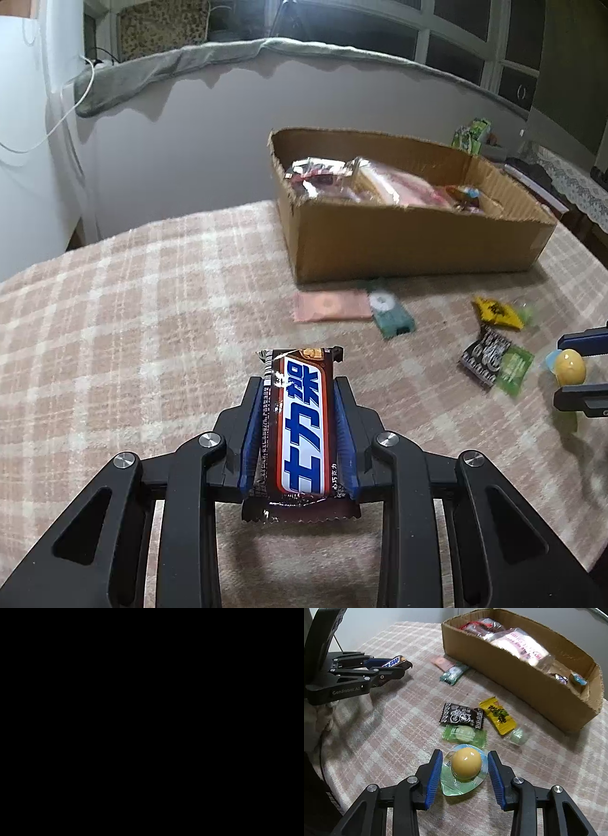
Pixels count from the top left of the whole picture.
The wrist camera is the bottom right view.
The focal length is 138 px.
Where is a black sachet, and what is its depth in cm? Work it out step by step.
Location: (461, 717)
Edge pixels: (442, 712), (483, 719)
Size in the image = sqrt((483 - 442)^2 + (719 - 712)^2) = 42 px
Real size ≈ 5.0 cm
Depth = focal length * real size / size in the image = 138 * 5.0 / 42 = 16.4 cm
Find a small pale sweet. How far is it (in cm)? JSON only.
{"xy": [518, 736], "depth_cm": 15.3}
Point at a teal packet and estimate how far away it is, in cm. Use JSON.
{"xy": [454, 673], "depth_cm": 20.0}
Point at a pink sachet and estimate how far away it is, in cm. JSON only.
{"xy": [442, 662], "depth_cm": 21.4}
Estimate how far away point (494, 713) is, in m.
0.16
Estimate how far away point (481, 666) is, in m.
0.19
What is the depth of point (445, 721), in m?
0.16
